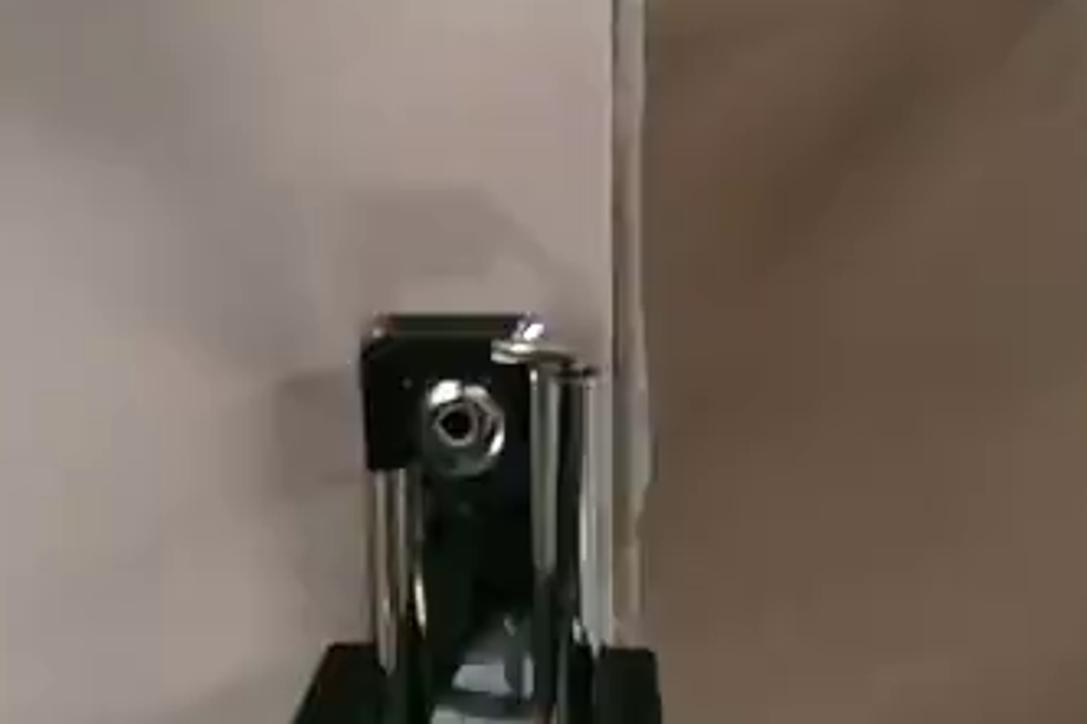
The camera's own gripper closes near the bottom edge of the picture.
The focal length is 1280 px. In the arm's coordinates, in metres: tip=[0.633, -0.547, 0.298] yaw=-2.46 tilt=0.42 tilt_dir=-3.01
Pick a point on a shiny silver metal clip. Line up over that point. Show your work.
Shiny silver metal clip: at (479, 676)
Going straight down, the gripper lands at: (494, 715)
Error right in the image ≈ -0.003 m
Error up in the image ≈ 0.012 m
Image right, in the arm's axes = (cos(yaw), sin(yaw)) = (cos(-2.46), sin(-2.46)) = (-0.777, -0.630)
Image up, in the arm's axes = (-sin(yaw), cos(yaw)) = (0.630, -0.777)
Move = error right × image right + error up × image up = -0.003 × (-0.777, -0.630) + 0.012 × (0.630, -0.777) = (0.010, -0.007) m
Target = tip + move = (0.633, -0.547) + (0.010, -0.007) = (0.643, -0.554) m
Distance to move = √(0.010² + (-0.007)²) = 0.012 m
Already lined up (within 0.02 m)? 0.012 < 0.02, so yes
